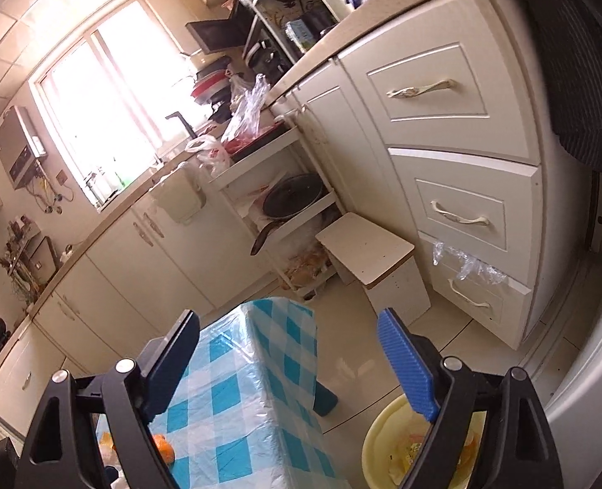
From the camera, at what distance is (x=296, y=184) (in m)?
1.024

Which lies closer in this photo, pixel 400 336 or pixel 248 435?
pixel 400 336

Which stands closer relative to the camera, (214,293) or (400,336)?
(400,336)

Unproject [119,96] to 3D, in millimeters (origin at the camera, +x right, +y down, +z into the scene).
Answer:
(-1225, -1025, 1200)

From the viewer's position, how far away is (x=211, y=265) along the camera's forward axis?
45.50 inches

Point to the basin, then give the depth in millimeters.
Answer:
(376,437), 319 millimeters

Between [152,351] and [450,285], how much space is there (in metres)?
0.658

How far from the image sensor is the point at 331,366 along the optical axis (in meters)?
0.758

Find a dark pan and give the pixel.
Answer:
(292,196)

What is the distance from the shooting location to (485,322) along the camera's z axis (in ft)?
1.578

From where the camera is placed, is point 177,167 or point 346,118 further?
point 177,167

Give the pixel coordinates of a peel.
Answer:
(164, 447)

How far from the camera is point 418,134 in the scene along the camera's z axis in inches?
14.76

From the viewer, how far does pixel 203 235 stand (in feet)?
3.594

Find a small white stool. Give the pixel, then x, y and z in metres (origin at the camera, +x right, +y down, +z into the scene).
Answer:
[367,253], at (0.186, 0.026, 0.701)

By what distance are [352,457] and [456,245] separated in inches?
22.44

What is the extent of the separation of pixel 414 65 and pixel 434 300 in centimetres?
69.7

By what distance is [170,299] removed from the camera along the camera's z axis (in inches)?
45.18

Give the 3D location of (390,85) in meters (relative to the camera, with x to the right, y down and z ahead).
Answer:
(0.151, -0.262, 0.346)

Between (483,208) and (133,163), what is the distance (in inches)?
71.33

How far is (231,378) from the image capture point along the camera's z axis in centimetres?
34.4
